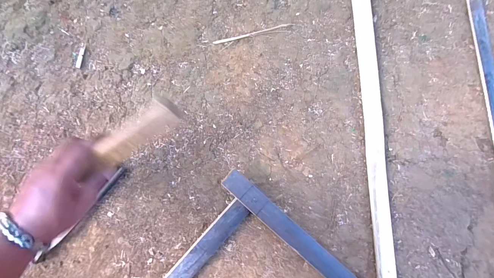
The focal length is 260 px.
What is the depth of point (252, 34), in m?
0.507
